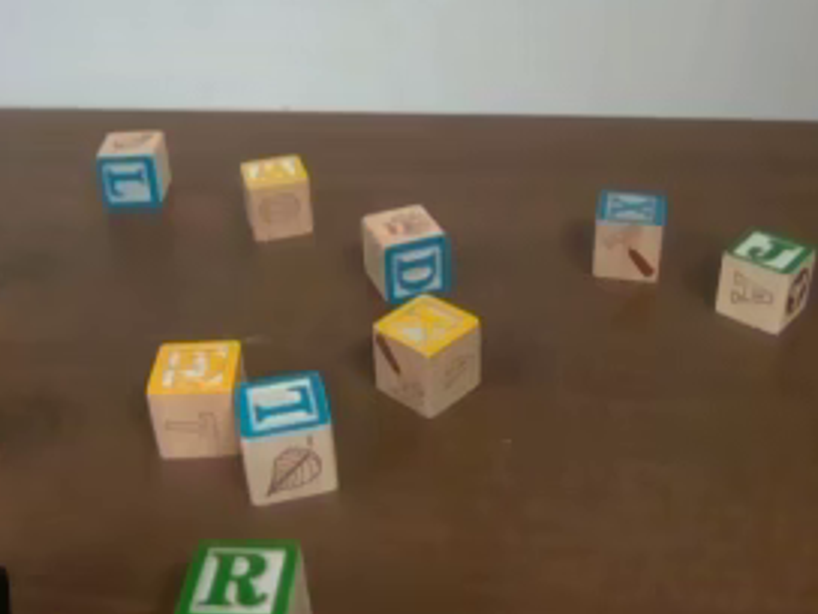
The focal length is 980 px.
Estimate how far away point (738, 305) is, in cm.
42.3
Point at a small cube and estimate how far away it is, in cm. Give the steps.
Pixel: (425, 341)
Opposite edges: (427, 296), (427, 416)
Apparent size = 416 - 296 = 120 px
Actual size ≈ 4.7 cm
Distance = focal length · actual size / apparent size = 980 · 4.7 / 120 = 38.4 cm
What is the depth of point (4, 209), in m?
0.525
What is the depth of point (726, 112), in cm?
61.7
